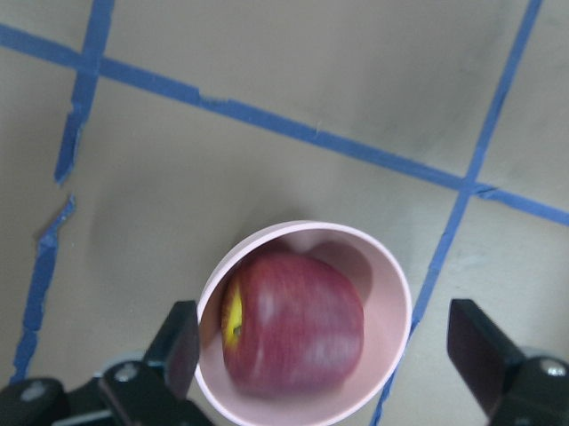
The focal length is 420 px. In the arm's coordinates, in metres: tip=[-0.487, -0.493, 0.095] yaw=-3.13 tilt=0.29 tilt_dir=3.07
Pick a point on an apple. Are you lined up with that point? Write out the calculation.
Apple: at (293, 312)
Spot straight below the gripper: (279, 257)
Offset right in the image ≈ 0.004 m
Offset up in the image ≈ -0.026 m
Image right, in the arm's axes = (cos(yaw), sin(yaw)) = (cos(-3.13), sin(-3.13)) = (-1.000, -0.012)
Image up, in the arm's axes = (-sin(yaw), cos(yaw)) = (0.012, -1.000)
Move = offset right * image right + offset up * image up = 0.004 * (-1.000, -0.012) + (-0.026) * (0.012, -1.000) = (-0.004, 0.026) m
New position = tip + move = (-0.487, -0.493) + (-0.004, 0.026) = (-0.491, -0.467) m
Distance to move = sqrt((-0.004)^2 + 0.026^2) = 0.026 m
Lined up (within 0.02 m)? 0.026 >= 0.02, so no
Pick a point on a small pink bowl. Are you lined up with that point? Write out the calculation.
Small pink bowl: at (342, 246)
Spot straight below the gripper: (279, 257)
Offset right in the image ≈ 0.040 m
Offset up in the image ≈ -0.001 m
Image right, in the arm's axes = (cos(yaw), sin(yaw)) = (cos(-3.13), sin(-3.13)) = (-1.000, -0.012)
Image up, in the arm's axes = (-sin(yaw), cos(yaw)) = (0.012, -1.000)
Move = offset right * image right + offset up * image up = 0.040 * (-1.000, -0.012) + (-0.001) * (0.012, -1.000) = (-0.040, 0.001) m
New position = tip + move = (-0.487, -0.493) + (-0.040, 0.001) = (-0.527, -0.492) m
Distance to move = sqrt((-0.040)^2 + 0.001^2) = 0.040 m
Lined up (within 0.02 m)? 0.040 >= 0.02, so no
